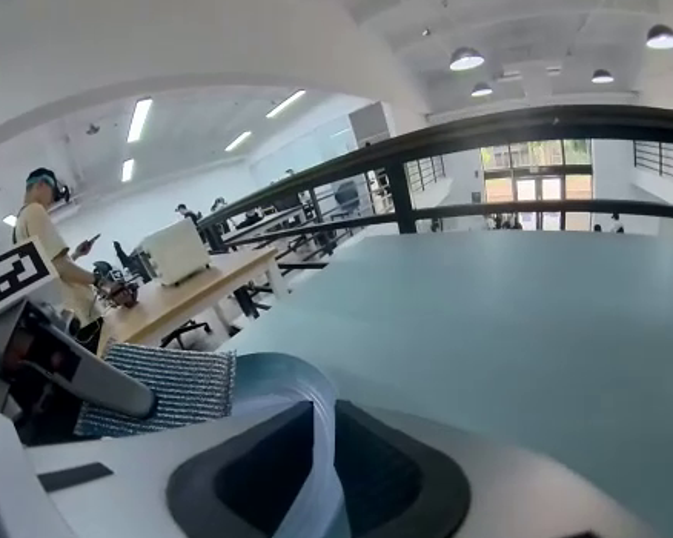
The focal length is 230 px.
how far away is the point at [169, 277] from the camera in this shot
96.7 centimetres

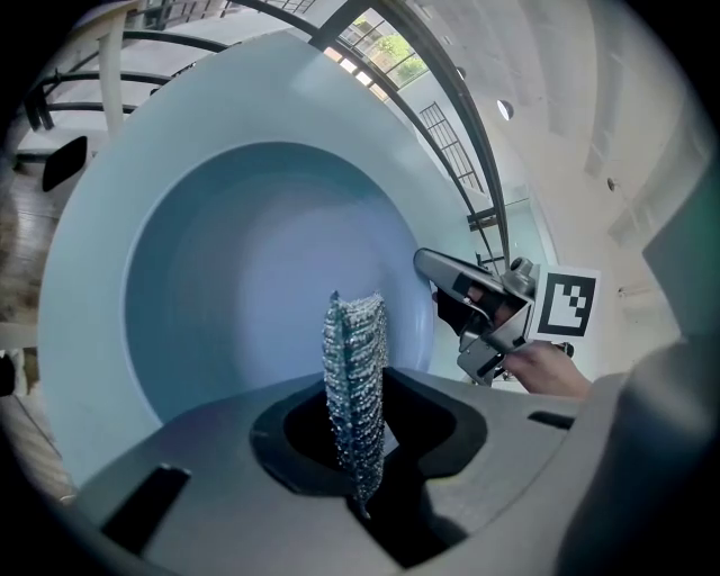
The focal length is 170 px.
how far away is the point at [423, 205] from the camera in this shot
37.6 centimetres

